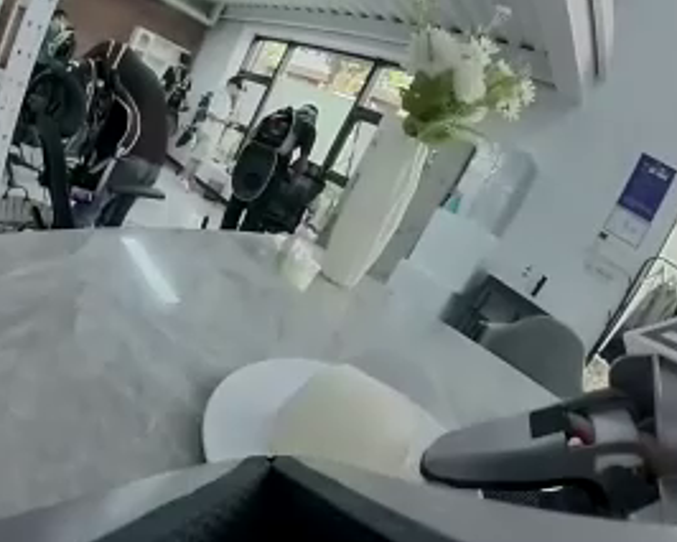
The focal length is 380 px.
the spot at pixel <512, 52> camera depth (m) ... 3.16
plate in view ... Y.
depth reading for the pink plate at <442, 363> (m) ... Not in the image.
